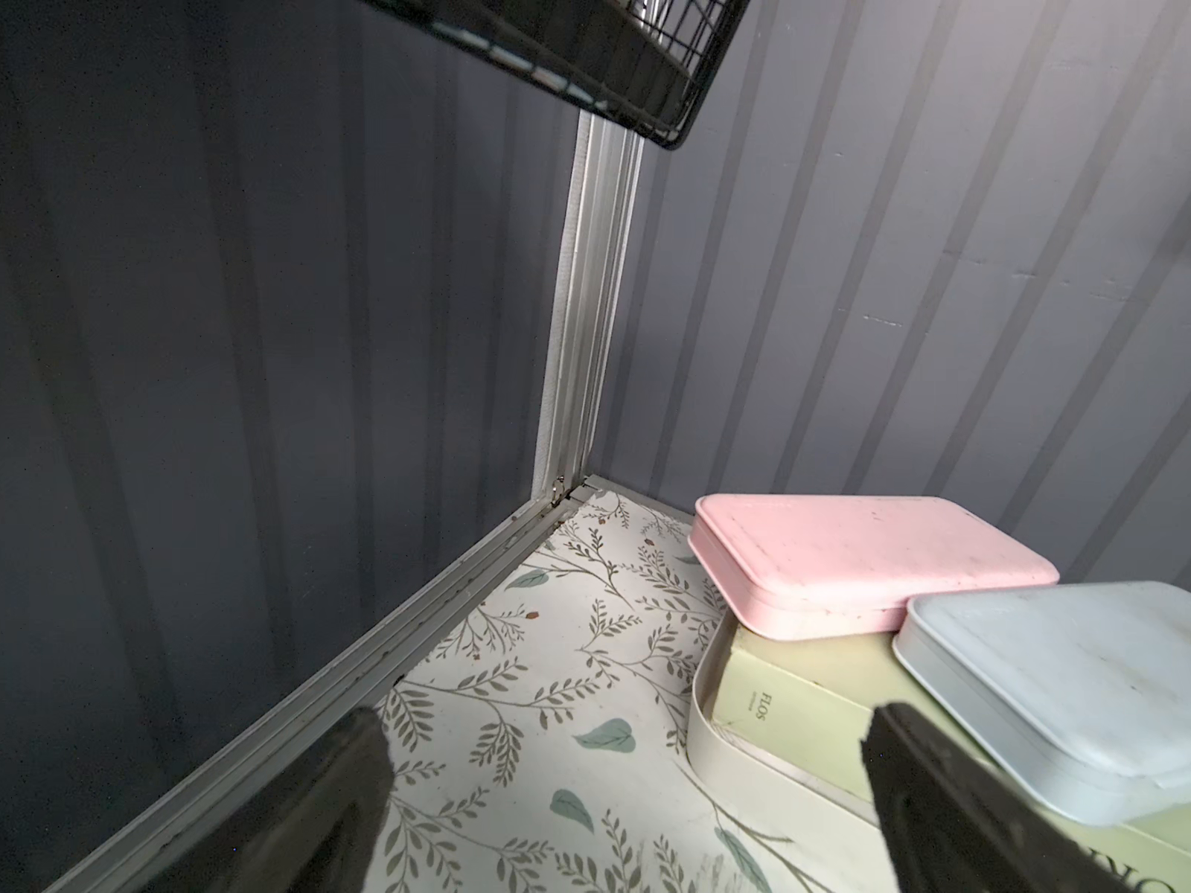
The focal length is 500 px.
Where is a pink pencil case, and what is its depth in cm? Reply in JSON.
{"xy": [862, 564], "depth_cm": 24.3}
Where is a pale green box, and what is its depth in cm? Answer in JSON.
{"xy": [776, 696], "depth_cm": 21.6}
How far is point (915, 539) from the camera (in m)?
0.28
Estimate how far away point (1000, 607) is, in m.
0.23
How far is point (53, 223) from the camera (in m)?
0.15
